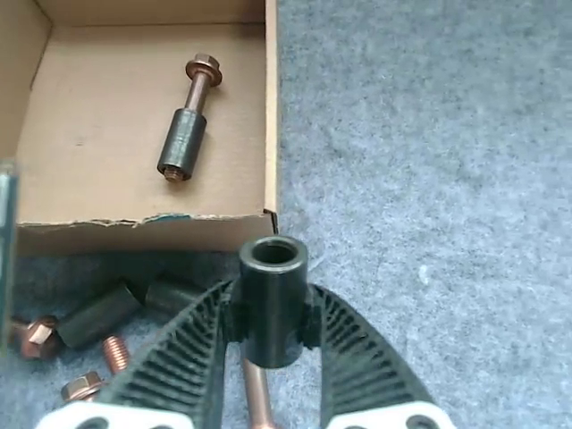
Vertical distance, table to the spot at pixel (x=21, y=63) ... 16 millimeters
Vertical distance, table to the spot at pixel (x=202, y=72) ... 16 millimeters
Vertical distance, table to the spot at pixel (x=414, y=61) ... 0 millimeters
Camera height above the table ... 198 millimeters
